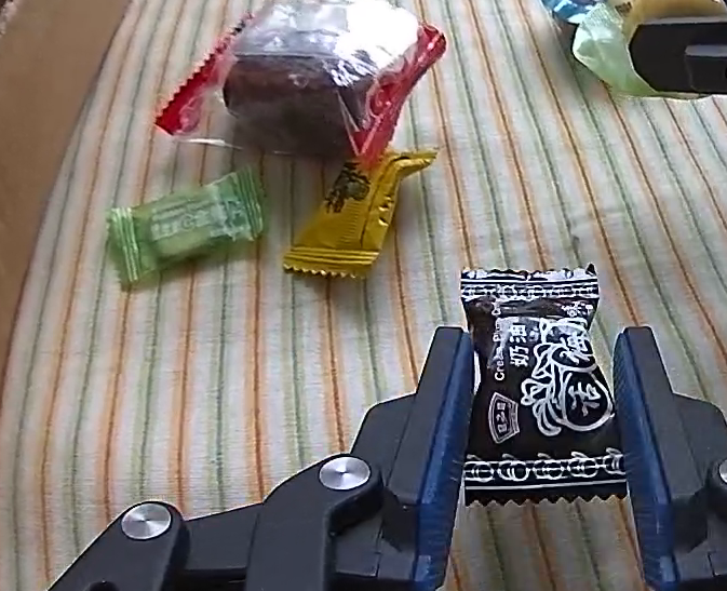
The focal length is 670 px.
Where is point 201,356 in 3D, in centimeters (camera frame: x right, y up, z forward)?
(-4.1, -1.6, 16.2)

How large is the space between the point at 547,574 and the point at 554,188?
0.11 meters

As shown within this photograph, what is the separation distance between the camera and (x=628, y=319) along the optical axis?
0.516 feet

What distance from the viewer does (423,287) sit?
168 millimetres

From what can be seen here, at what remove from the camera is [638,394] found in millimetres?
95

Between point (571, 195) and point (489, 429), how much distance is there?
0.304 ft

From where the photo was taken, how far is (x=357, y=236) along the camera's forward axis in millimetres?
166

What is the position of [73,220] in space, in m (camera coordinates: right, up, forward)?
(-0.089, 0.018, 0.188)

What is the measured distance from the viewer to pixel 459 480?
0.10 m

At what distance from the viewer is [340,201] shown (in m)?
0.17

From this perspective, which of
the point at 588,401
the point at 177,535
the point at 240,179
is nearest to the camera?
the point at 177,535

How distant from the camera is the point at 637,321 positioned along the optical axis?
6.17 inches

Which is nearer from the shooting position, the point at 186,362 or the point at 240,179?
the point at 186,362

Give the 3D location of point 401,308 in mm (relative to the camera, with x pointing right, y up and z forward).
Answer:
(9, -3, 165)

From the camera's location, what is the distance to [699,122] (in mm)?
190

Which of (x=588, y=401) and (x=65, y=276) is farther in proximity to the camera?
(x=65, y=276)

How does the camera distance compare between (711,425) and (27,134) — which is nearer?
(711,425)

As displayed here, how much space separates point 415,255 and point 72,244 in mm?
101

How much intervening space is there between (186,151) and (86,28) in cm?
6.0

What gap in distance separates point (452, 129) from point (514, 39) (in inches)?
2.02

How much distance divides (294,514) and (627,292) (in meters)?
0.12

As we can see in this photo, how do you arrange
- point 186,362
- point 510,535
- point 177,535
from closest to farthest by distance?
1. point 177,535
2. point 510,535
3. point 186,362

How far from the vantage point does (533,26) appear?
219mm
